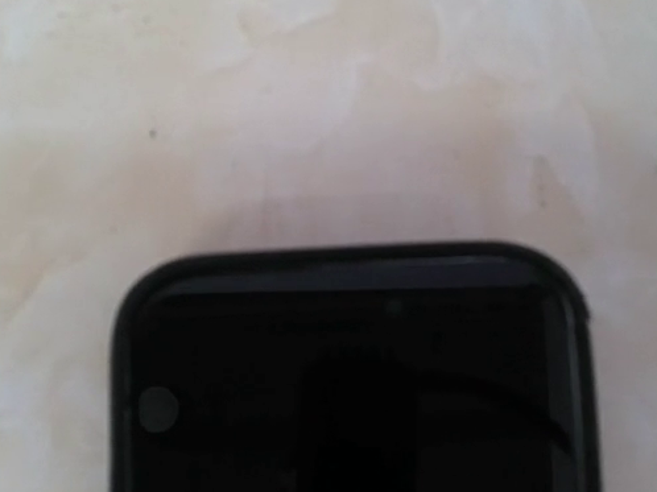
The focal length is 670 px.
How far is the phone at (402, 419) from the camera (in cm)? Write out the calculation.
Physical size ~ 7.7 cm
Opposite edges: (112, 419), (595, 419)
Size in pixels = 595 - 112 = 483 px
Depth = focal length * physical size / size in pixels = 670 * 7.7 / 483 = 10.7 cm
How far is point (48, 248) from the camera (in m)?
0.119
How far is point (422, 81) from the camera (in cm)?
12.6
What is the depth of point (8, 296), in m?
0.118
